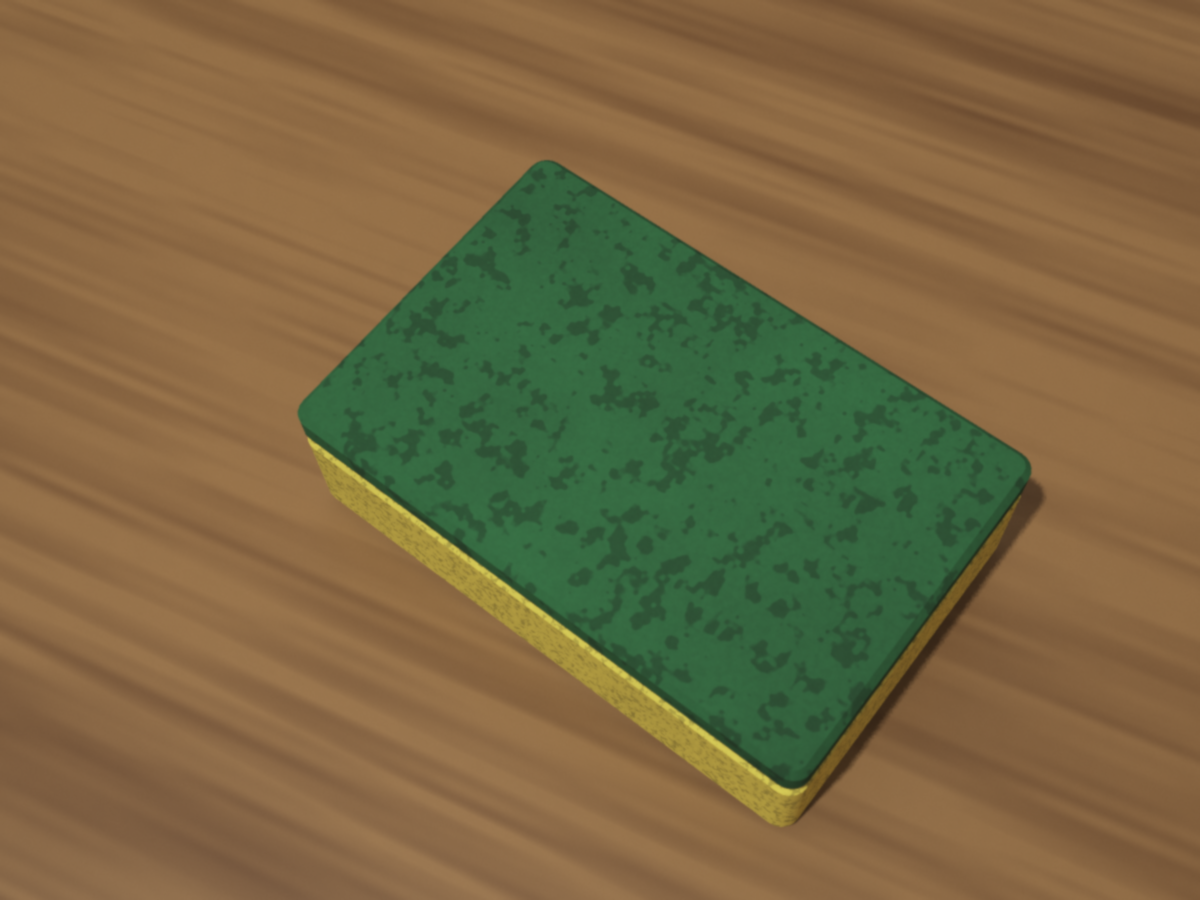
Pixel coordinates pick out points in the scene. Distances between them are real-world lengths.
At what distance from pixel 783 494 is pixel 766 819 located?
44 millimetres

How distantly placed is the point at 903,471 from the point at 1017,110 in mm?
90

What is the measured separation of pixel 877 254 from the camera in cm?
25.9

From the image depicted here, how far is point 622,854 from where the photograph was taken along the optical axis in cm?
21.7

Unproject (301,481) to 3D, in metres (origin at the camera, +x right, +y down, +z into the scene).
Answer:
(-0.046, 0.005, 0.244)

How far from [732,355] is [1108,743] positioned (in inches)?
2.95

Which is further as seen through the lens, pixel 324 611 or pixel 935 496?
pixel 324 611

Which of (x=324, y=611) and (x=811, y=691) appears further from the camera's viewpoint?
(x=324, y=611)

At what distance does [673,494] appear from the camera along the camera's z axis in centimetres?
21.2

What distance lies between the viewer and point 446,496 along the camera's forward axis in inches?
8.38

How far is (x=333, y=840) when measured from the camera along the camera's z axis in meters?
0.219

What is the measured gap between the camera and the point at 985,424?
244mm

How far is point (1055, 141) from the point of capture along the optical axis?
0.879 ft

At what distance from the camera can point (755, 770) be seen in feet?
0.664

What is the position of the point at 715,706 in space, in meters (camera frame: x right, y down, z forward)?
(0.014, 0.032, 0.198)

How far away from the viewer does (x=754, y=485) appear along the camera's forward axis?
0.212 meters

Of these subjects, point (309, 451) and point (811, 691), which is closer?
point (811, 691)

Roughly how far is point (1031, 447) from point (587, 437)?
72mm

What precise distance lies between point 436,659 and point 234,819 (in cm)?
3.5

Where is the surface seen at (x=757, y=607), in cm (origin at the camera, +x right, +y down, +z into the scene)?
(2.0, 2.0, 20.4)
